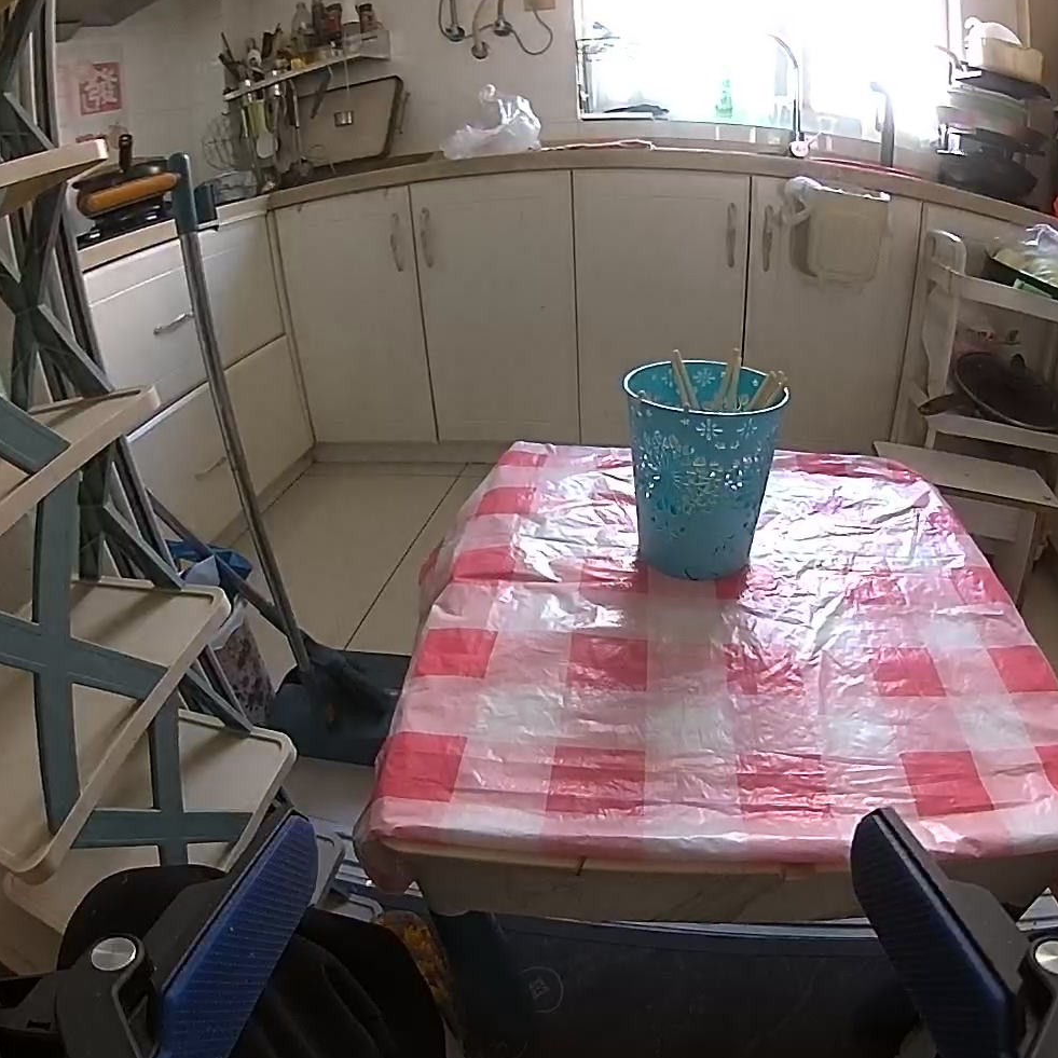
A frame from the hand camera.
Quick one: is the blue cup under 8 inches wide?
Yes.
Is the red-and-white checked plastic cover or the counter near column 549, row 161 the nearer one? Use a full sentence.
When the red-and-white checked plastic cover and the counter are compared by distance to the camera, the closer is the red-and-white checked plastic cover.
